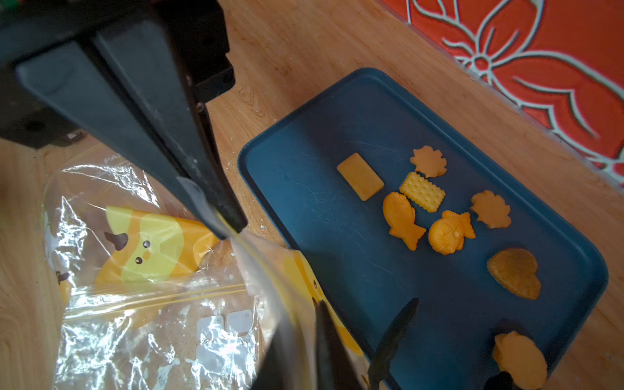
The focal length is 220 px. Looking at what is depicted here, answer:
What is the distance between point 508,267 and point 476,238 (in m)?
0.04

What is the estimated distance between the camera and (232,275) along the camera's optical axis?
0.25 m

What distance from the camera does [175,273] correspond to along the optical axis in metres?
0.24

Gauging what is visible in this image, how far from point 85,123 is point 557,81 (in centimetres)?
50.1

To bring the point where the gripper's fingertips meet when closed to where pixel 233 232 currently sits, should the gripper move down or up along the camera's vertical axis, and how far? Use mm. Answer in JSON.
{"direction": "up", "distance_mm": 33}

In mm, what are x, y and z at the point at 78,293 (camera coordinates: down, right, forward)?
(95, -224, 215)

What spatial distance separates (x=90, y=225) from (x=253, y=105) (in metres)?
0.25

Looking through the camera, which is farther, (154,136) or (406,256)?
(406,256)

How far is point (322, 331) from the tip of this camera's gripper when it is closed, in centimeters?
2.0

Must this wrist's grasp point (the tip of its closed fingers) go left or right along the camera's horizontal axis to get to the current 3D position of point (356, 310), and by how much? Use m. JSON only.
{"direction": "right", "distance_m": 0.054}

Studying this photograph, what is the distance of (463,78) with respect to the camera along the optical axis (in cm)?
36.1

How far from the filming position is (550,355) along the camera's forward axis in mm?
214

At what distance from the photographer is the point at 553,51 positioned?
0.30m

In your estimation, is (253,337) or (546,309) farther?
(546,309)

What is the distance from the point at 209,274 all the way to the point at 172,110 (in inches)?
8.59

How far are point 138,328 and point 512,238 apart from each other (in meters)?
0.43

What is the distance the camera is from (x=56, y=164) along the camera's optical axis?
1.021 ft

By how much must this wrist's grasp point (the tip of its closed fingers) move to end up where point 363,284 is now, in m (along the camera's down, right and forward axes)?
(0.047, 0.064, 0.148)

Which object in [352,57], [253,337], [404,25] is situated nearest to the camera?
[253,337]

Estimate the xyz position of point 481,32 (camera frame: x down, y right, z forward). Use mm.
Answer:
(-238, 284, 352)

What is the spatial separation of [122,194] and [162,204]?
4.1cm

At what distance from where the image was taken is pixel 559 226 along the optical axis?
26.1 centimetres

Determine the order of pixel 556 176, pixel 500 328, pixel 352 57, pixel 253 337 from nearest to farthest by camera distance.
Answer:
1. pixel 253 337
2. pixel 500 328
3. pixel 556 176
4. pixel 352 57

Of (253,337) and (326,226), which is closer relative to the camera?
(253,337)

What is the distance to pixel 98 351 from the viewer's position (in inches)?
7.98

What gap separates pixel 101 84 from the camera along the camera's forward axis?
0.231 feet

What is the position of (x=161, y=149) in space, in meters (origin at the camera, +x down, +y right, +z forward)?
(-0.014, -0.053, 0.081)
